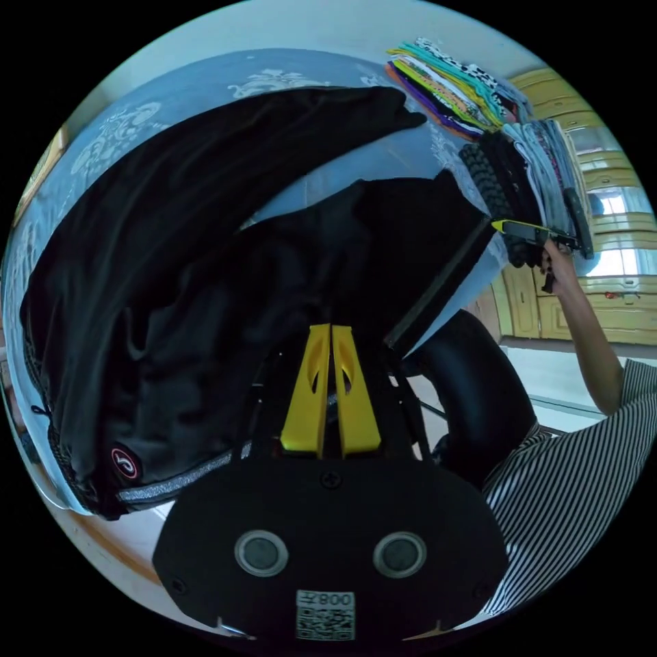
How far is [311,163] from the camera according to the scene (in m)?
0.30

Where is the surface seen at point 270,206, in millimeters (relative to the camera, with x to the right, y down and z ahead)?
(-109, -227, 291)

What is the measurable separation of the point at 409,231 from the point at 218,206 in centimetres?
37.0

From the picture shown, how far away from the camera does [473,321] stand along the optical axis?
1.476ft

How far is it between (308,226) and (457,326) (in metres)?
0.44

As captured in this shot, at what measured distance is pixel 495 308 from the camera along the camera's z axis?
5.680 ft

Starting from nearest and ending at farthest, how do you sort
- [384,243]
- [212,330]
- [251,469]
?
[251,469], [212,330], [384,243]

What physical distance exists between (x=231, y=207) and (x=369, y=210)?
263 millimetres

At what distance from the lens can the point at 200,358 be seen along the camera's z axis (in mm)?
238

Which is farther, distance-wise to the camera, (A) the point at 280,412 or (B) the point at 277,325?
(B) the point at 277,325

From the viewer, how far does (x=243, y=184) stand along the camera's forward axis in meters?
0.26

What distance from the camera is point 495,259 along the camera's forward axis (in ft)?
1.75

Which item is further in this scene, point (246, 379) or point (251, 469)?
point (246, 379)

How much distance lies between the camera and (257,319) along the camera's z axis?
26.7cm

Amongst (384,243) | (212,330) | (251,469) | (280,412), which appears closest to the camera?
(251,469)

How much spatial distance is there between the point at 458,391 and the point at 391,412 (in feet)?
1.73

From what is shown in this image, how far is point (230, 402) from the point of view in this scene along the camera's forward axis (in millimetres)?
251

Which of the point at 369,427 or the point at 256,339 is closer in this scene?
the point at 369,427

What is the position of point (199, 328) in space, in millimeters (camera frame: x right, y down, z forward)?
(-189, -7, 238)

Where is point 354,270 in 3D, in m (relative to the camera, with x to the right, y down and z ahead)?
(0.041, -0.110, 0.327)

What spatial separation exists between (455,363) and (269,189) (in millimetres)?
596

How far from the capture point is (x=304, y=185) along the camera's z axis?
30.8cm

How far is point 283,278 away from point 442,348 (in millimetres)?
442
